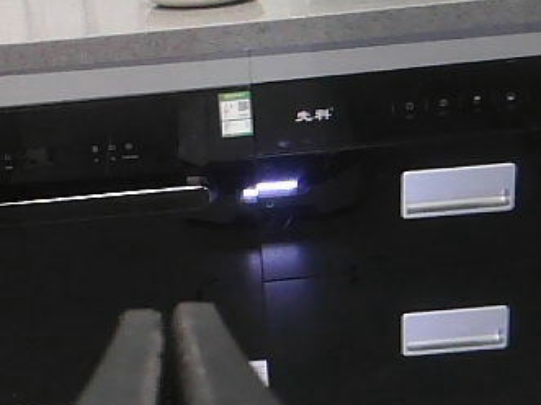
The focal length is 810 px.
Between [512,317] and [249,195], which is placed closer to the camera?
[249,195]

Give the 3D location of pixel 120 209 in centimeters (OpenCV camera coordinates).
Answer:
(-21.4, 1.2, 114.9)

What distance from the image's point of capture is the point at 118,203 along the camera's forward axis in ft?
3.752

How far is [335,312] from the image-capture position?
1292 millimetres

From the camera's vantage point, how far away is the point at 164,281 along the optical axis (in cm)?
122.7

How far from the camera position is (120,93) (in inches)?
43.52

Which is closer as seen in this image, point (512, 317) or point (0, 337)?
point (0, 337)

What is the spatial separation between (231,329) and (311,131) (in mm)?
338

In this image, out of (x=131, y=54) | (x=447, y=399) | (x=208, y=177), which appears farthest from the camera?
(x=447, y=399)

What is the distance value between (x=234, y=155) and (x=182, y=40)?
18.7 cm

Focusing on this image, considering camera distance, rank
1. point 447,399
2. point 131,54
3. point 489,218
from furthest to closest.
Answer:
point 447,399
point 489,218
point 131,54

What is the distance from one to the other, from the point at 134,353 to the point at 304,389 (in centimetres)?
127.6

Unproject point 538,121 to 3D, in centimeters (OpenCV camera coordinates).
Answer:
(37.4, -11.6, 121.0)

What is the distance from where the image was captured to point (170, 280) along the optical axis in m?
1.227

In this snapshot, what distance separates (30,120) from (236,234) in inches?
13.58

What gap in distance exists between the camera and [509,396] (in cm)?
139.7

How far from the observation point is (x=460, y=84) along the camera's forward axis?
3.840 feet

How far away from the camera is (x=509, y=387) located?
1.391 meters

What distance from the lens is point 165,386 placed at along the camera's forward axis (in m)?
0.101

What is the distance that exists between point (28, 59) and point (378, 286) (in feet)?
2.046

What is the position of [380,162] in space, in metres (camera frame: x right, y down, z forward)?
(0.156, -0.058, 1.202)

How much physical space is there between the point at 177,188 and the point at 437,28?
0.413 meters
